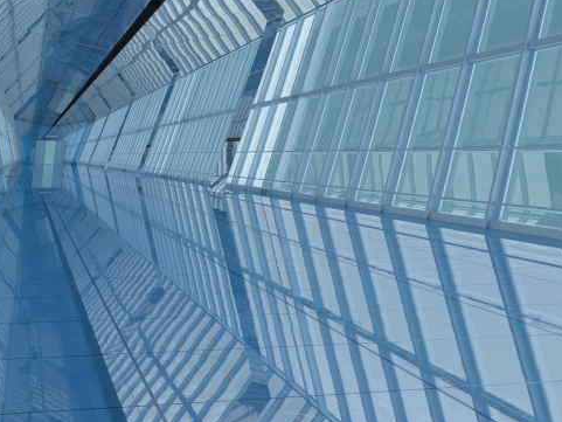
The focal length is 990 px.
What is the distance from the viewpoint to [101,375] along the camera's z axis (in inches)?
171

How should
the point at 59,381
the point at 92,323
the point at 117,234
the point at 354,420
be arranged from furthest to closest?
the point at 117,234 > the point at 92,323 > the point at 59,381 > the point at 354,420

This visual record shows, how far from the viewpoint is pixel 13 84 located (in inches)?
2079

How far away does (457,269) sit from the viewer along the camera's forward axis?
27.0 ft

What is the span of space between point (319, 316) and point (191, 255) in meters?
3.57

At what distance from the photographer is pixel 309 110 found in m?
39.9

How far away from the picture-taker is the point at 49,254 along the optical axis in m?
9.34

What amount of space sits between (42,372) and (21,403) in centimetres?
52

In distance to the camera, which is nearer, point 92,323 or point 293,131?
point 92,323

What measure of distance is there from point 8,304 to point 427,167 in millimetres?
28072

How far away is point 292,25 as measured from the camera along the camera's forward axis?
25.1 m

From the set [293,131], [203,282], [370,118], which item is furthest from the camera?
[293,131]

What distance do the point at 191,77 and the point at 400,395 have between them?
40.4 metres

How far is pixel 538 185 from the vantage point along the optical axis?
35348 mm

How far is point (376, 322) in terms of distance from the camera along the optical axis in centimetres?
566

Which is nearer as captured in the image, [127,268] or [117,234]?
[127,268]

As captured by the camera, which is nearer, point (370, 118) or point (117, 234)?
point (117, 234)

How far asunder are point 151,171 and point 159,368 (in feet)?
129

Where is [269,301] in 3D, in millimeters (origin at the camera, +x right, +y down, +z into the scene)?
(-60, 477, 6447)

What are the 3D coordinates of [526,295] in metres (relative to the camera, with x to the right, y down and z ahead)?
(1.52, 0.50, 6.72)

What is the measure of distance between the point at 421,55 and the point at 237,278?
10.1m

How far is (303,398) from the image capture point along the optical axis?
156 inches

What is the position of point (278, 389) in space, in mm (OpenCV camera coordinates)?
(1, 591, 4095)
